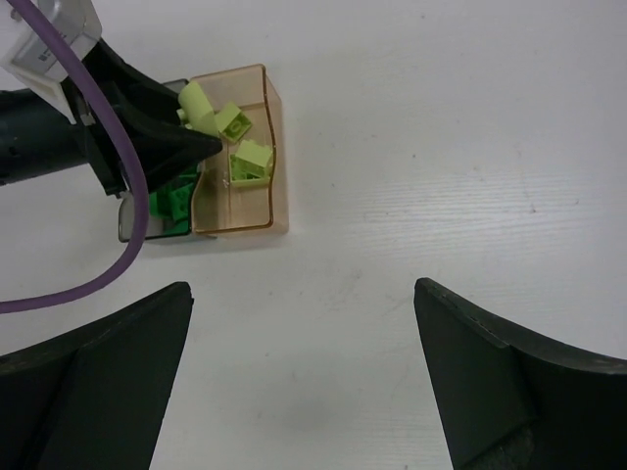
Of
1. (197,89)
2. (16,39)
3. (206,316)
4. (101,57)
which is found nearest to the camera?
(16,39)

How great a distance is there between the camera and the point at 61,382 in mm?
74

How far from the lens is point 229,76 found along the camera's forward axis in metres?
0.379

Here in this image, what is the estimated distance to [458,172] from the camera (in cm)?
38.2

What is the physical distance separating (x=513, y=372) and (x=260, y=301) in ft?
1.148

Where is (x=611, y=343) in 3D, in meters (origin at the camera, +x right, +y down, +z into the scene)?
(0.261, 0.093, 0.337)

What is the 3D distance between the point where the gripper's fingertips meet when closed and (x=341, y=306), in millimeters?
248

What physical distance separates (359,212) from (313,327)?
0.411 ft

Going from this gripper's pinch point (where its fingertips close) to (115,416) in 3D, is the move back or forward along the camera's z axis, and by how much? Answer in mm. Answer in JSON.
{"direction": "back", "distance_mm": 56}

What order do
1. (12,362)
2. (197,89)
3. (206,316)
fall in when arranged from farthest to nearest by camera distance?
1. (206,316)
2. (197,89)
3. (12,362)

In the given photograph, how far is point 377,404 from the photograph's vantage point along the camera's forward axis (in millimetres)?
371

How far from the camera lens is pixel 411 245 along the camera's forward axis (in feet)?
1.256

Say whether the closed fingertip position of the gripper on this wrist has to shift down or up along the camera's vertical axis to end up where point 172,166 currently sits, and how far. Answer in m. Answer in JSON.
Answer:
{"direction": "up", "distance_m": 0.076}

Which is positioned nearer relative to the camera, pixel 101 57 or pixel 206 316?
pixel 101 57

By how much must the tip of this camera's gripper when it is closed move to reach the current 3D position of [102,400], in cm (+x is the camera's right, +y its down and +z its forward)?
(-4.4, 1.8, -6.1)

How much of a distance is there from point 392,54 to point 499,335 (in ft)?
1.286

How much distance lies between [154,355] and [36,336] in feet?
1.502

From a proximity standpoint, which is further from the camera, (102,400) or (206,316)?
(206,316)

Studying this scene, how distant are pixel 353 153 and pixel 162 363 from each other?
32.5cm

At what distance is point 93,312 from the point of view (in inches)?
17.68

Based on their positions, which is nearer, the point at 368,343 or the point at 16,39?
the point at 16,39

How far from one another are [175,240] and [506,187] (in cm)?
34.4

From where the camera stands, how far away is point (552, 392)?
0.204 ft

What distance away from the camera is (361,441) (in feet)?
1.214

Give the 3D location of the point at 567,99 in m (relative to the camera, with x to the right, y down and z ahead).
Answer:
(0.243, -0.133, 0.369)

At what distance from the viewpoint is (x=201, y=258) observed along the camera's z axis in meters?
0.429

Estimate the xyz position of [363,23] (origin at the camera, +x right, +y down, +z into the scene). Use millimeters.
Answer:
(53, -235, 422)
